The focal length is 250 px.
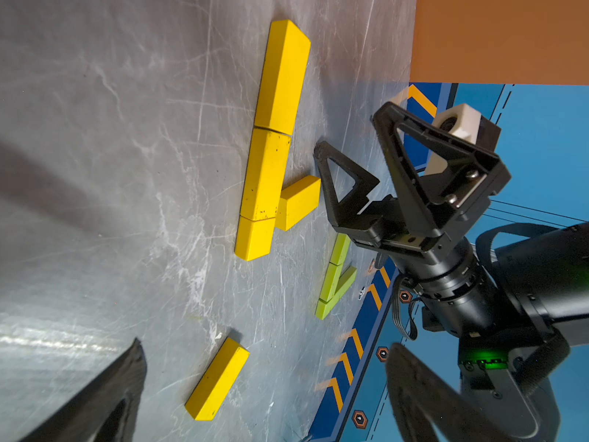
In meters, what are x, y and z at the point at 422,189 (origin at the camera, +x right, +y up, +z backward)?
(0.080, 0.019, -0.168)

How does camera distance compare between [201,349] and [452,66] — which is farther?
[452,66]

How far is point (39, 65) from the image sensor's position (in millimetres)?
73

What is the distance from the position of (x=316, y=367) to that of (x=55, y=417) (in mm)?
573

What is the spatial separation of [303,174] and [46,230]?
19.7cm

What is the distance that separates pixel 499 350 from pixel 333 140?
0.760ft

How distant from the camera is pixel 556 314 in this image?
19.9 cm

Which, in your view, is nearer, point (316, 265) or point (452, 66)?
point (316, 265)

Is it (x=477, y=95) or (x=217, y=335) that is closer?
(x=217, y=335)

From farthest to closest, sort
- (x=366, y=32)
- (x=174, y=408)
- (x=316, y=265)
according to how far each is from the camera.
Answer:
(x=316, y=265) > (x=366, y=32) > (x=174, y=408)

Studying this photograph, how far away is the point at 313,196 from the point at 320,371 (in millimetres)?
510

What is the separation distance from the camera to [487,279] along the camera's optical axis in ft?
0.75

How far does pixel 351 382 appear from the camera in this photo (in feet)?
2.73

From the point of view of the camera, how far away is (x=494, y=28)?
1.262ft

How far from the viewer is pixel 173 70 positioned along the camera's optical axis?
111 mm

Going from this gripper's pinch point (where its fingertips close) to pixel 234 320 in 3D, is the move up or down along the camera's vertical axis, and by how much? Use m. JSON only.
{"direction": "down", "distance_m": 0.035}

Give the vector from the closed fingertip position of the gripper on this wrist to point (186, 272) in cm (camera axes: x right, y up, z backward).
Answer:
(-6.1, 1.8, -6.0)

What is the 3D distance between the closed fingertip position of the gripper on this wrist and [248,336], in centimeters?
17.4

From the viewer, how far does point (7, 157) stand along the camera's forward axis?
0.07 m

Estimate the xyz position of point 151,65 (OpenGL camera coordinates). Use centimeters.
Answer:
(-6.4, 6.4, -10.2)

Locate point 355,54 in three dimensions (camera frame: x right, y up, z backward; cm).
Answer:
(6.3, 16.5, -26.8)

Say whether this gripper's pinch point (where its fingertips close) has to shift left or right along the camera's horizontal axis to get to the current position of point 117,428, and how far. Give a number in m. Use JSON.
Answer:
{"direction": "left", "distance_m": 0.045}

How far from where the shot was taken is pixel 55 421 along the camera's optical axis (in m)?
0.05

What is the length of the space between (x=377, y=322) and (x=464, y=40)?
753 millimetres

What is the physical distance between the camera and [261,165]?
16.8 centimetres

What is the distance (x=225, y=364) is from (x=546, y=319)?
9.83 inches

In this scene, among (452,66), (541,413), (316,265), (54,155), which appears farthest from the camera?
(452,66)
